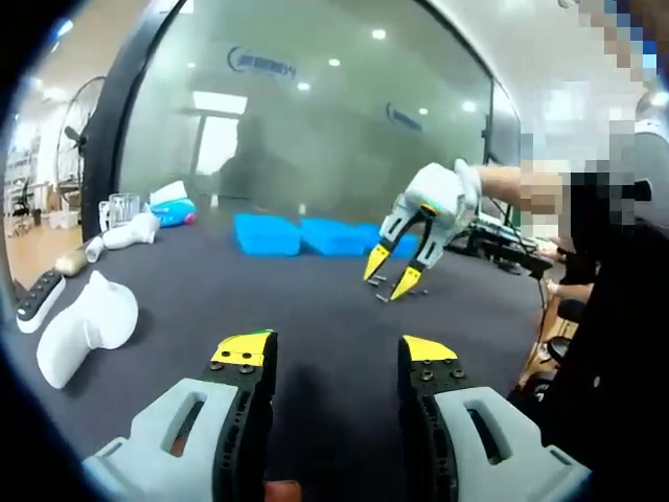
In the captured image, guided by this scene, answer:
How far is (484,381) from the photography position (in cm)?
14.6

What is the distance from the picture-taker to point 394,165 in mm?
877

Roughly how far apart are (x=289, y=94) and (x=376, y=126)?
369 millimetres

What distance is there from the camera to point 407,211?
0.980ft

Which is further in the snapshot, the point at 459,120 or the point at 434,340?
the point at 459,120

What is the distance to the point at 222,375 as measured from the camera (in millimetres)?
61

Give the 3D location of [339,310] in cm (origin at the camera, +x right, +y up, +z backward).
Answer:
(-0.3, -8.0, -27.2)

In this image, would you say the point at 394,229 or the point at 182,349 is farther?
the point at 394,229

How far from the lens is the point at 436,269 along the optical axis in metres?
0.540

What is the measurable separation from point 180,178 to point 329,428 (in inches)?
26.97

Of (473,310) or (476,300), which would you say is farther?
(476,300)

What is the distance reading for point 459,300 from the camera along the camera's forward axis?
342 millimetres

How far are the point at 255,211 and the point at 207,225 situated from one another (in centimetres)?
15.9

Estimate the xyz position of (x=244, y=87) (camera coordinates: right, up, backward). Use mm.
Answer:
(-305, 498, -513)

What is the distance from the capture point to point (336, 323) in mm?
239

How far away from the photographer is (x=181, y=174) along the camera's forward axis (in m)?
0.498

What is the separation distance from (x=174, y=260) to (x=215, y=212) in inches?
11.96

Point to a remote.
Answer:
(40, 298)
